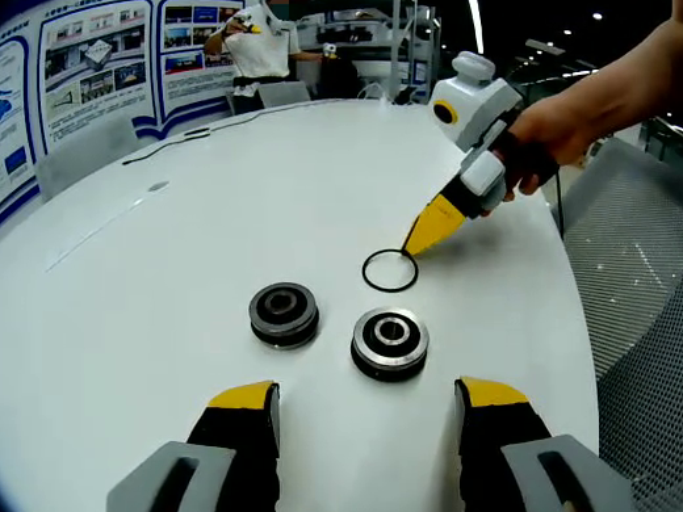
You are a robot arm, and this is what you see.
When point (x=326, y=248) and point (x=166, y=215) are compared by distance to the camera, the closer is point (x=326, y=248).
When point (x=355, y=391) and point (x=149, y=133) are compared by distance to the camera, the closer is point (x=355, y=391).
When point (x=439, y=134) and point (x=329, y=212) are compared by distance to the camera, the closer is point (x=329, y=212).
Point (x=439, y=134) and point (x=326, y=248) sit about 23 inches from each other.
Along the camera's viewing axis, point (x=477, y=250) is 9 inches out.
